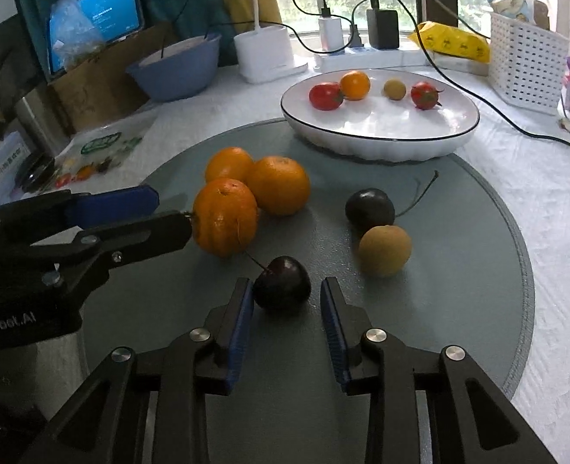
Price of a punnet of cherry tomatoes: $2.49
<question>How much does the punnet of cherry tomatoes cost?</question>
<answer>The punnet of cherry tomatoes costs $2.49.</answer>
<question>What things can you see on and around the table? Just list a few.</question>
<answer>Round fruits, shallow dish, round mat, basket, cables, black gripper</answer>
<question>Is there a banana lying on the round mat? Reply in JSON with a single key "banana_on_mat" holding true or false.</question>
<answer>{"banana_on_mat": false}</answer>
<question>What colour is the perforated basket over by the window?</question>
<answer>White</answer>
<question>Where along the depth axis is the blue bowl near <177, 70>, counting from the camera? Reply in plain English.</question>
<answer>It's about 0.306 meters away.</answer>
